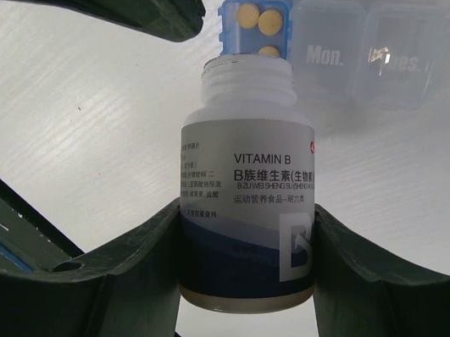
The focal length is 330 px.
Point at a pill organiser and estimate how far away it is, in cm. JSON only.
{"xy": [367, 45], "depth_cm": 12.5}
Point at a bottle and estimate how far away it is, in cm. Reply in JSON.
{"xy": [246, 185], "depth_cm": 10.2}
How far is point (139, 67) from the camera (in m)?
0.17
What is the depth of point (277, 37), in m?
0.13
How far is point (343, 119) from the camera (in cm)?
16.8
